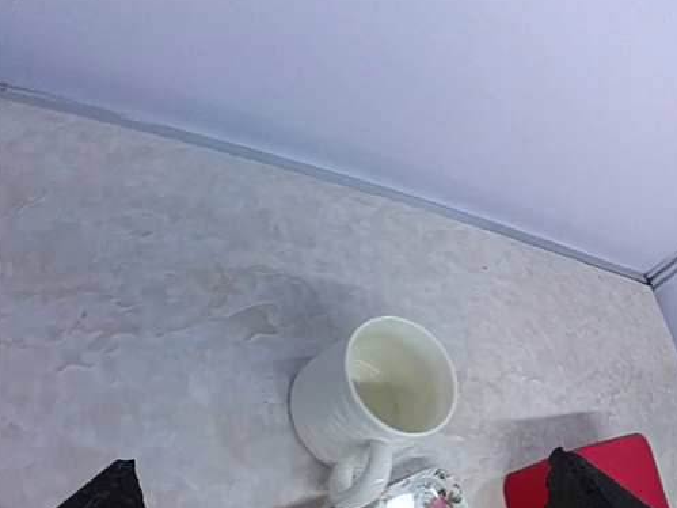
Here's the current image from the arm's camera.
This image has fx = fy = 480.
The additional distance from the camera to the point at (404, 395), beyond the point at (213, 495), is 7.1 cm.
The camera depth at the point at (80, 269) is 33.4 cm.
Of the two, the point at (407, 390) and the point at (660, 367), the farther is the point at (660, 367).
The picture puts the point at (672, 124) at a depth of 53.1 cm.
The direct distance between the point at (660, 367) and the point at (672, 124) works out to 38.8 cm.
